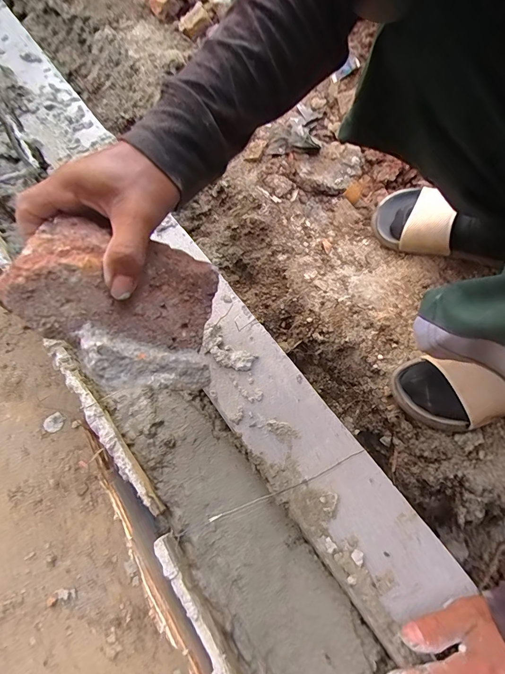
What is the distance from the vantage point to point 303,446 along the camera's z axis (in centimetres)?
36.7

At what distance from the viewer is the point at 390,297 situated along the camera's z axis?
0.577m

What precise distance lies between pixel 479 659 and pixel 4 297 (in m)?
0.419

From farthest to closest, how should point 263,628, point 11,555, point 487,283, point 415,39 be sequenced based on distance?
point 11,555 → point 263,628 → point 415,39 → point 487,283

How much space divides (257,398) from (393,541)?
188 millimetres

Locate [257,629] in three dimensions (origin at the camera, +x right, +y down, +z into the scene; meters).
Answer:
(0.005, 0.276, 0.333)

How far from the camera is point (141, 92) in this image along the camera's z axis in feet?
2.566

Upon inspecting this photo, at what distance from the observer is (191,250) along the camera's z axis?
18.20 inches

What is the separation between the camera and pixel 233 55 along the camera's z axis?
0.246m

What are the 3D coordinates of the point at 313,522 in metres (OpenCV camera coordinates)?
(0.059, 0.178, 0.340)

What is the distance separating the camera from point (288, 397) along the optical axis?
0.388m

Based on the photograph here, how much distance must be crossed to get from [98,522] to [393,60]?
592 mm

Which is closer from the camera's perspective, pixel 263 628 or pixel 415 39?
pixel 415 39

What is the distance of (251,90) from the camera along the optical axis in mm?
263

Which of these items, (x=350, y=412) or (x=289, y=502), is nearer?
(x=289, y=502)

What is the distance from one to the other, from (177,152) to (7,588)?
518 mm

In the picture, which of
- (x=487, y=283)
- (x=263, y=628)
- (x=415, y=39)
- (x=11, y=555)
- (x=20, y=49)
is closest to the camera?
(x=487, y=283)

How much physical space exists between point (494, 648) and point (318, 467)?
181 mm

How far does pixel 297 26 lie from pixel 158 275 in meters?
0.209

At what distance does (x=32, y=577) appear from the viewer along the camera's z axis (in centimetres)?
42.3

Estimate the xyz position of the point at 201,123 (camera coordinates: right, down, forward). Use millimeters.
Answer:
(-35, -147, 242)

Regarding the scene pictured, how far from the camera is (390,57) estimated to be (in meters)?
0.315

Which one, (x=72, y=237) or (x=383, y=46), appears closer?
(x=72, y=237)
